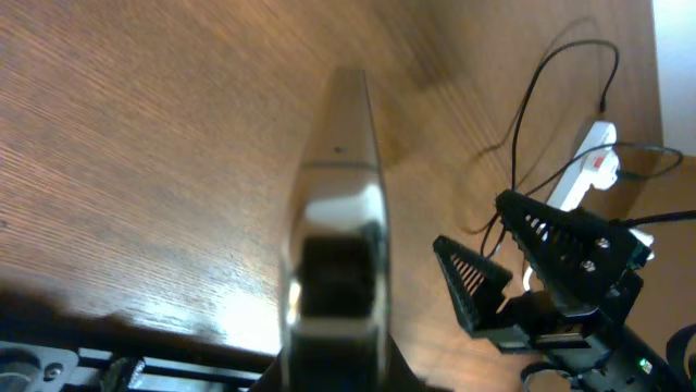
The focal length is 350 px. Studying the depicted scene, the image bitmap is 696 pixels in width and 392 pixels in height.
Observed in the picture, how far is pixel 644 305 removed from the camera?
785mm

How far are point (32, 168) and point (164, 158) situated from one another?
0.069 metres

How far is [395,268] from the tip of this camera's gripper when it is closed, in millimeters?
332

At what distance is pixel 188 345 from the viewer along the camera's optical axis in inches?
11.67

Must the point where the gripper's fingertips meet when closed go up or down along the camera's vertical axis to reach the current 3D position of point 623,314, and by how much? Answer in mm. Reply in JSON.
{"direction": "down", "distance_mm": 38}

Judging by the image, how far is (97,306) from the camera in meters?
0.245

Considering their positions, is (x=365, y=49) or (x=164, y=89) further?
(x=365, y=49)

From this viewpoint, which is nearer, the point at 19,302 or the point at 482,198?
the point at 19,302

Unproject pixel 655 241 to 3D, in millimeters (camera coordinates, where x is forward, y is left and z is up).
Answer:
(830, -729, -106)

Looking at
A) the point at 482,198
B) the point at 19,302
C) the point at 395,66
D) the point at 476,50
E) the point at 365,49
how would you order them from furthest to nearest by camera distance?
the point at 482,198 → the point at 476,50 → the point at 395,66 → the point at 365,49 → the point at 19,302

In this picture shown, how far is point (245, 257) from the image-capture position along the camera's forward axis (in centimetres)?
29.9

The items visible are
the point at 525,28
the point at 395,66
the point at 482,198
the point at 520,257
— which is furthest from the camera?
the point at 520,257

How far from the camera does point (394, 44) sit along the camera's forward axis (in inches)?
12.47

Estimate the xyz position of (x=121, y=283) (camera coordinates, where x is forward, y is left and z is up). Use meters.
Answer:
(0.249, 0.162, -0.062)

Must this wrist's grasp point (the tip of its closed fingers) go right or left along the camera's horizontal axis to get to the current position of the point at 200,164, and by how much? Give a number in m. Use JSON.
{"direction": "left", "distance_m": 0.106}

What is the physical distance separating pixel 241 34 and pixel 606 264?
0.903 ft

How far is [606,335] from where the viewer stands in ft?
0.691

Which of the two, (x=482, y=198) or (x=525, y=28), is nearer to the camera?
(x=525, y=28)

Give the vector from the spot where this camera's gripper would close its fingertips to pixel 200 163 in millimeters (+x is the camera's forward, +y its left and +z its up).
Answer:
(159, 106, 57)

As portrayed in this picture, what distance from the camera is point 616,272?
20.4cm

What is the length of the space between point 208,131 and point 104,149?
2.50 inches

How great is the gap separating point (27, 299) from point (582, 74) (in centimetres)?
68.3

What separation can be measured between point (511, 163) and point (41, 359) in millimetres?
518

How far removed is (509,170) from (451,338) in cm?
27.5

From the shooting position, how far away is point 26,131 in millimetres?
195

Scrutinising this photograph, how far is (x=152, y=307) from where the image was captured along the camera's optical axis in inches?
10.55

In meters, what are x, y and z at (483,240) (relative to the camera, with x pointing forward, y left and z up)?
(0.511, -0.195, -0.063)
